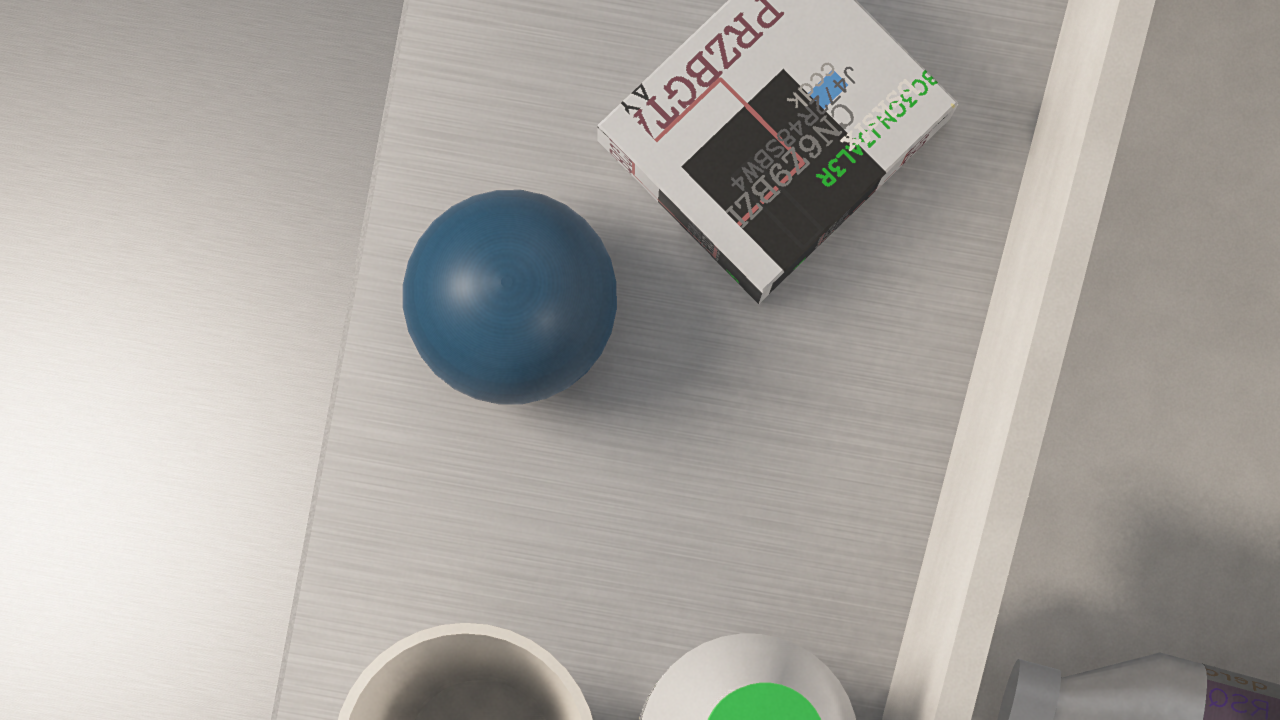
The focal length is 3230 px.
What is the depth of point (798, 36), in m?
1.019
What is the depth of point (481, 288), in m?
0.970
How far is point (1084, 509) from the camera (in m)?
1.027
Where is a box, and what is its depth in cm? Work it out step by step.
Pixel: (775, 129)
Opposite edges: (674, 218), (877, 21)
Size in the image = sqrt((877 - 674)**2 + (218 - 21)**2) = 283 px
Real size ~ 8.9 cm
Depth = focal length * real size / size in the image = 3230 * 8.9 / 283 = 101.6 cm
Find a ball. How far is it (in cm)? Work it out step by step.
Pixel: (510, 296)
Opposite edges: (403, 297), (616, 297)
Size in the image = 616 - 403 = 213 px
Real size ~ 6.5 cm
Depth = focal length * real size / size in the image = 3230 * 6.5 / 213 = 98.6 cm
